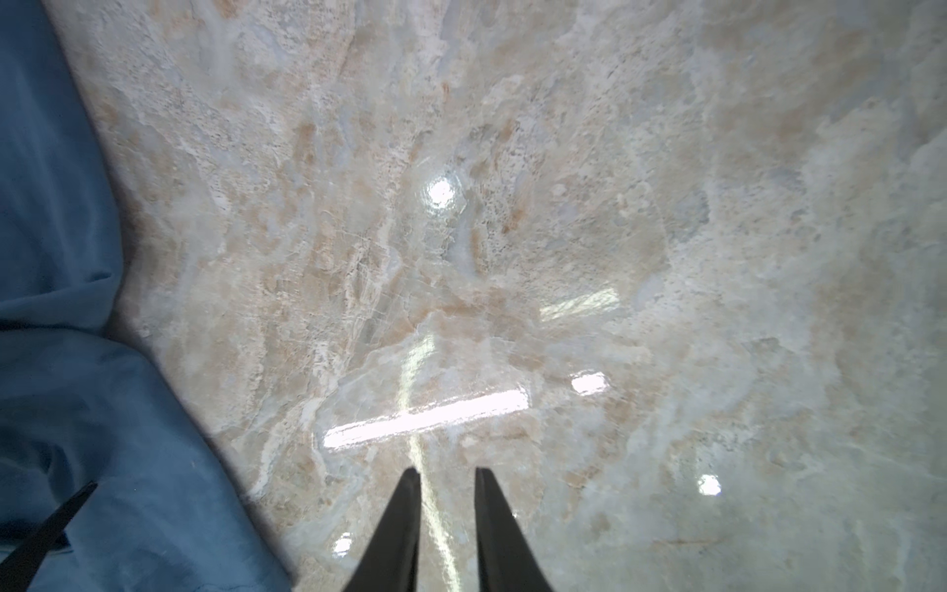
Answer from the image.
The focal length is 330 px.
left or right of the jaws: the blue shirt at x=77, y=409
Left.
What advance is still needed to bring the fingertips level with the blue shirt at x=77, y=409?
About 72 millimetres.
